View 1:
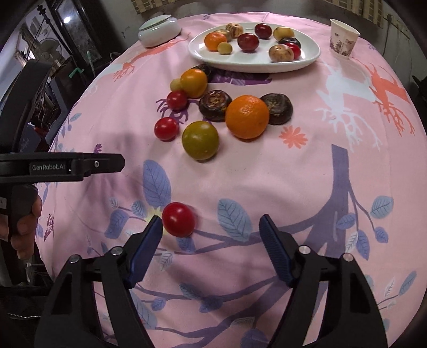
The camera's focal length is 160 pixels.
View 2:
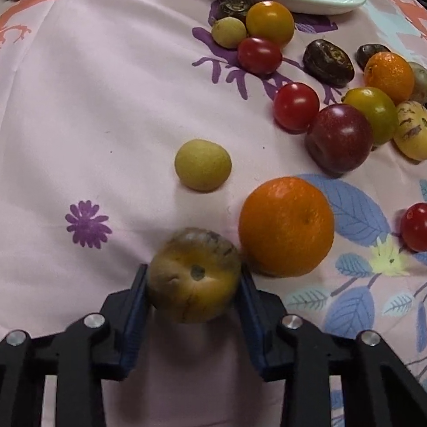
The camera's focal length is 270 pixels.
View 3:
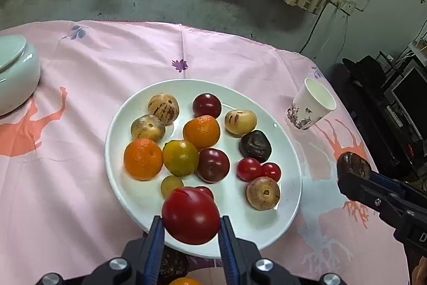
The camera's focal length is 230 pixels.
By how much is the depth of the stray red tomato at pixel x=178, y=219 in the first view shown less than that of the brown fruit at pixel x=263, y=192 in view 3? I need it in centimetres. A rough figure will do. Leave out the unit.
12
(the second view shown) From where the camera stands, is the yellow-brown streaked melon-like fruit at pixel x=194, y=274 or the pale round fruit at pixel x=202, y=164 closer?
yellow-brown streaked melon-like fruit
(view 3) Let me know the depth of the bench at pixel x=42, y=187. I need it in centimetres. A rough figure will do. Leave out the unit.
22
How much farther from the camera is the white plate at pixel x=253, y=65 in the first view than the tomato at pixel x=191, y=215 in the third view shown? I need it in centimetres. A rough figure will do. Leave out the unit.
7
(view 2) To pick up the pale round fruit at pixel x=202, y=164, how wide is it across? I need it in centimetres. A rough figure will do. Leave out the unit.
3
